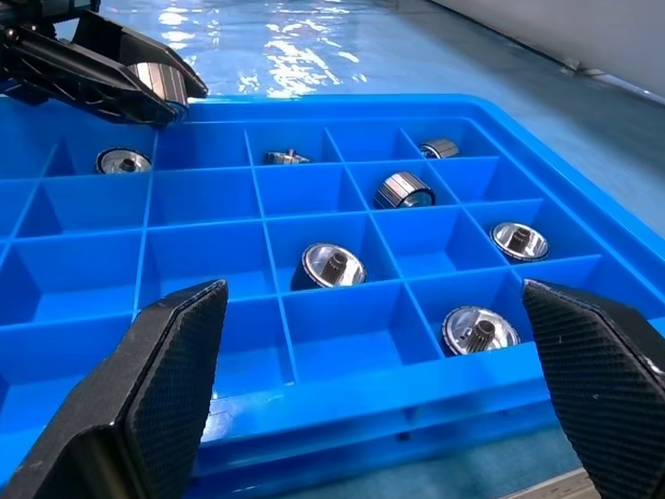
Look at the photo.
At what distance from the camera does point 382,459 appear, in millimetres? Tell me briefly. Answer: Estimated at 150 mm.
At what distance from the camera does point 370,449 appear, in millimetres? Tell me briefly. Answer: Estimated at 143 mm.
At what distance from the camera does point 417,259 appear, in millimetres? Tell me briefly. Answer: Estimated at 238 mm.
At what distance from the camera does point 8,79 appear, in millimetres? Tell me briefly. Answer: Estimated at 186 mm.
